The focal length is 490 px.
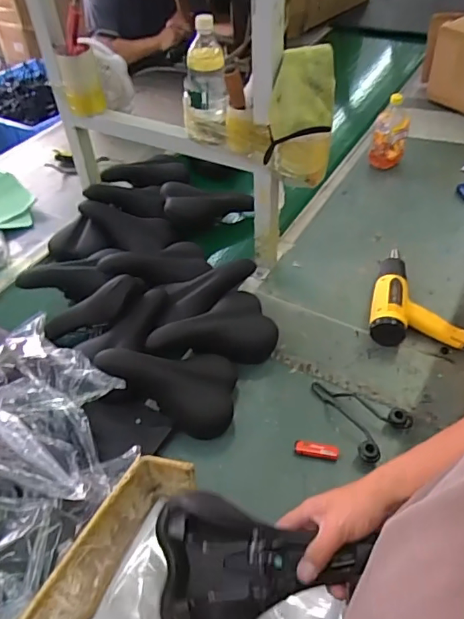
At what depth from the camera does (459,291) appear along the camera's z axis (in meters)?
1.12

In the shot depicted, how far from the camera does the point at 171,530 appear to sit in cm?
57.5

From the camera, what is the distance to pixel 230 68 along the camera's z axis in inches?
34.87

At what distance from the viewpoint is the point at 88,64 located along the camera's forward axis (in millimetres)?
1114

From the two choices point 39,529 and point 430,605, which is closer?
point 430,605

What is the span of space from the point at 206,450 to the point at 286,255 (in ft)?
1.76

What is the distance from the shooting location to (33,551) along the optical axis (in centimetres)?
59.2

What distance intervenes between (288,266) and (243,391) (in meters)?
0.37

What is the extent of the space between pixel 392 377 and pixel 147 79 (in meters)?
1.70

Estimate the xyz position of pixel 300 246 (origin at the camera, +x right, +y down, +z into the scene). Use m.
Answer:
(0.171, -0.158, 1.227)

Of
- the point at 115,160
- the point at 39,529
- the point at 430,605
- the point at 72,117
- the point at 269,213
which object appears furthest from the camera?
the point at 115,160

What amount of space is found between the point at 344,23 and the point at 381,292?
190.0cm

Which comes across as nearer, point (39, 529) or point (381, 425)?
point (39, 529)

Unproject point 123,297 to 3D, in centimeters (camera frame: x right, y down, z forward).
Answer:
(-22.8, -2.5, 103.3)

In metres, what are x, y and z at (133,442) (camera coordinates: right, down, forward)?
(-0.173, 0.233, 0.863)

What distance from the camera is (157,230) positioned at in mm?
1319

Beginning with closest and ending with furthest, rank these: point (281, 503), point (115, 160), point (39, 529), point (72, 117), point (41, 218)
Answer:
1. point (39, 529)
2. point (281, 503)
3. point (72, 117)
4. point (41, 218)
5. point (115, 160)

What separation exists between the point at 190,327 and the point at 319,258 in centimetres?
41.3

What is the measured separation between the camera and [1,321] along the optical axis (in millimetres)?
1141

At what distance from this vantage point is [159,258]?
1125 mm

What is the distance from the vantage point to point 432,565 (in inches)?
12.00

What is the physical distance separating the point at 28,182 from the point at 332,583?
4.606ft

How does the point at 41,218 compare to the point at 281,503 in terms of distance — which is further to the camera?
the point at 41,218
